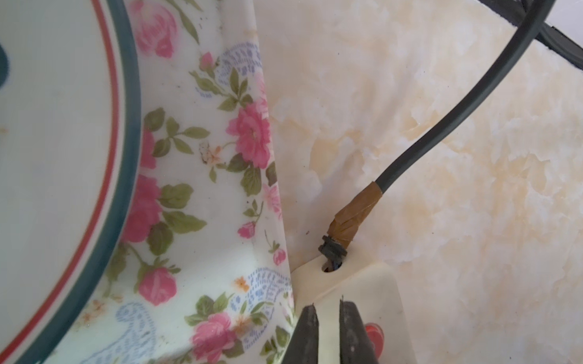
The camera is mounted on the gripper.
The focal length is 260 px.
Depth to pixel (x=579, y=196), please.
Around 22.6 centimetres.
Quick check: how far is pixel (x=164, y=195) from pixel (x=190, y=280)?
They're about 3.4 centimetres apart.
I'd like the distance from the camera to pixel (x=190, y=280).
Estimated at 11.5 centimetres.
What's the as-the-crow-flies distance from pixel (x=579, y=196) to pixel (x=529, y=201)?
It's about 8.8 centimetres.
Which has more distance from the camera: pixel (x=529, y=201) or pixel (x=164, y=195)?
The farther one is pixel (x=529, y=201).
